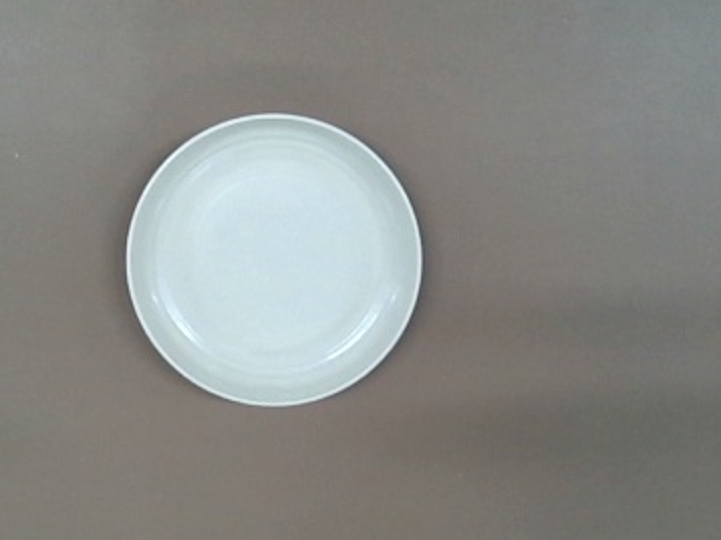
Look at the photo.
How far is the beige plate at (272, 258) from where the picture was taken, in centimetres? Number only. 54.1
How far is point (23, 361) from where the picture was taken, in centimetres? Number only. 53.8
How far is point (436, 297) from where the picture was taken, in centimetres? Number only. 56.1
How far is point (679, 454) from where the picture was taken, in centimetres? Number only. 59.7
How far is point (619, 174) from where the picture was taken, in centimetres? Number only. 56.0
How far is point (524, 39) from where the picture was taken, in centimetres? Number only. 53.9
